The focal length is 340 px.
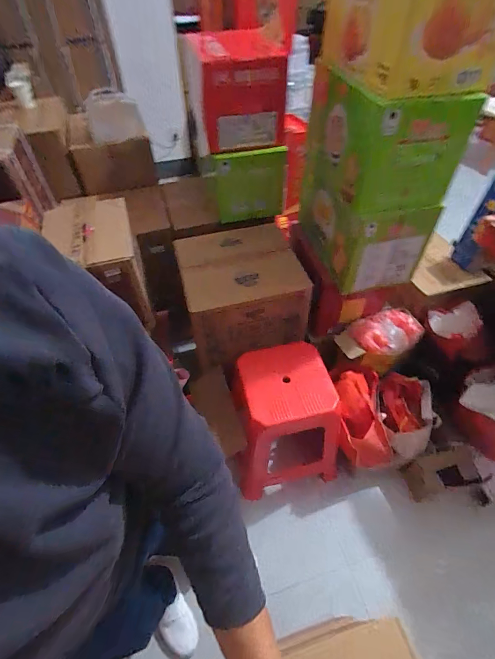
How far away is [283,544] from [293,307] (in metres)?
0.821

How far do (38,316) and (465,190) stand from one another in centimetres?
161.1

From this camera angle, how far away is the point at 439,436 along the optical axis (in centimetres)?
142.1

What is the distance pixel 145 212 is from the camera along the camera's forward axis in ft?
4.769

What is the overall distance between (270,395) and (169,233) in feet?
2.220

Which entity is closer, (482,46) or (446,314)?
(482,46)

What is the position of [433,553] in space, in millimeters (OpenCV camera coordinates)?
(733, 882, 1355)

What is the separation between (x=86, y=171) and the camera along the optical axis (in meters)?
1.463

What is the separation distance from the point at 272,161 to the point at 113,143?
709 millimetres

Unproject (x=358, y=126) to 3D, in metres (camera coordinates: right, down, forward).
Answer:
(0.260, -0.475, 0.805)

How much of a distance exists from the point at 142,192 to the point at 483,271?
52.83 inches

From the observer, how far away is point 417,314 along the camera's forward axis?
1281 mm

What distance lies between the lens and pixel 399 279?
106.7 cm

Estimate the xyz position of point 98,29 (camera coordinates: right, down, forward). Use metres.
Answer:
(-0.755, -1.525, 1.749)

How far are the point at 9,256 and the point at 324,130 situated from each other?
105.7 centimetres

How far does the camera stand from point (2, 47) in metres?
1.805

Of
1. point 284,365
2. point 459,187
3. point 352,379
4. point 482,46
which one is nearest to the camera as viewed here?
point 482,46

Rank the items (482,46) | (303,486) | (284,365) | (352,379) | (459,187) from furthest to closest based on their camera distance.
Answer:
(303,486)
(459,187)
(352,379)
(284,365)
(482,46)

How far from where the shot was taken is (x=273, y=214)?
1329mm

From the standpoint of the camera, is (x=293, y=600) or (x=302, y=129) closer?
(x=293, y=600)

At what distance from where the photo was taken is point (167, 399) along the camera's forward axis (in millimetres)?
263

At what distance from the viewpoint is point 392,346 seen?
1186 mm

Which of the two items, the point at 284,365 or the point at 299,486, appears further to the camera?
the point at 299,486
